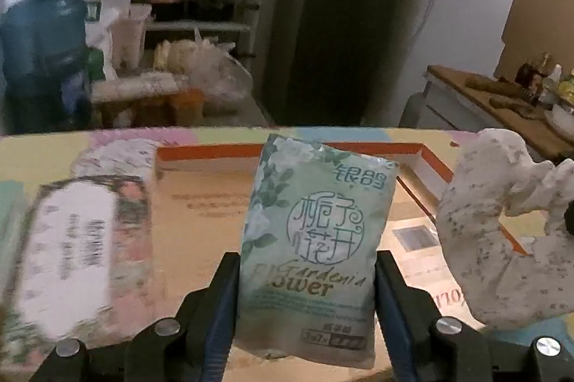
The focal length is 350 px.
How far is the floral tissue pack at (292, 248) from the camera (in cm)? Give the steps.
Physical span ≈ 4.3 cm
Opposite edges: (242, 242), (375, 258)
Span in pixels = √((375 - 242)² + (258 - 242)²) = 134 px
Distance = focal length × physical span / span in pixels = 350 × 4.3 / 134 = 11.2 cm
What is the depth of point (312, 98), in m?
2.007
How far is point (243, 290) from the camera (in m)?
0.105
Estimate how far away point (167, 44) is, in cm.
129.2
